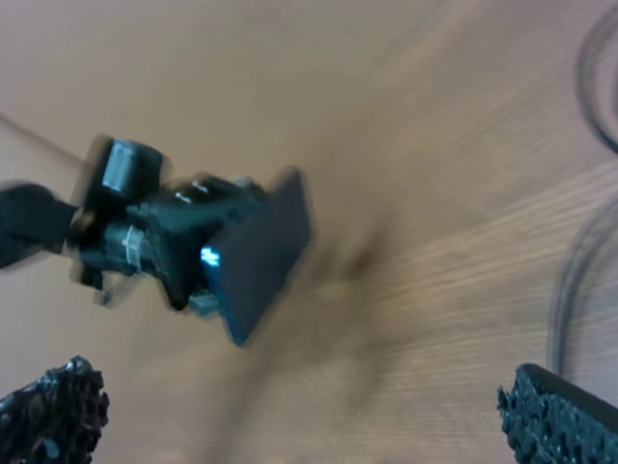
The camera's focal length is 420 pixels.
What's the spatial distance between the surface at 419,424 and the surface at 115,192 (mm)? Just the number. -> 306
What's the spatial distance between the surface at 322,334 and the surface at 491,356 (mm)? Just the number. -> 184
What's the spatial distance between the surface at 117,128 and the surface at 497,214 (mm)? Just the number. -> 826
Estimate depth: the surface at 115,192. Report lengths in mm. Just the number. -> 368
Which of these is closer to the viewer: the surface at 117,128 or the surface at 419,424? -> surface at 419,424
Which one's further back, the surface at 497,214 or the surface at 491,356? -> surface at 497,214
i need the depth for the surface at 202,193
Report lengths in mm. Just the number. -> 316
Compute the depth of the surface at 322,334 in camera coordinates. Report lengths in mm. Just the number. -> 405
